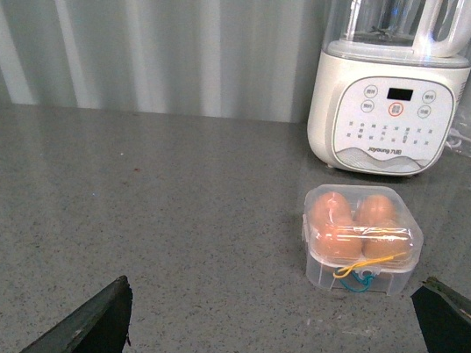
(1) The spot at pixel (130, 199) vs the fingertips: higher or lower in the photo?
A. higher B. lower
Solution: A. higher
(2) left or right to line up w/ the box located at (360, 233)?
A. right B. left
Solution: A. right
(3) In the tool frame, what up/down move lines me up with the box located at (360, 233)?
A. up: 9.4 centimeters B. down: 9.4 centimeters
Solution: B. down: 9.4 centimeters
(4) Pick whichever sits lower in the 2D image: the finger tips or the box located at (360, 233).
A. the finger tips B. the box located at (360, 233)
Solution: A. the finger tips
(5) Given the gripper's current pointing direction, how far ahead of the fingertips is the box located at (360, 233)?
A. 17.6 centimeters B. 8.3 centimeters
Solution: A. 17.6 centimeters
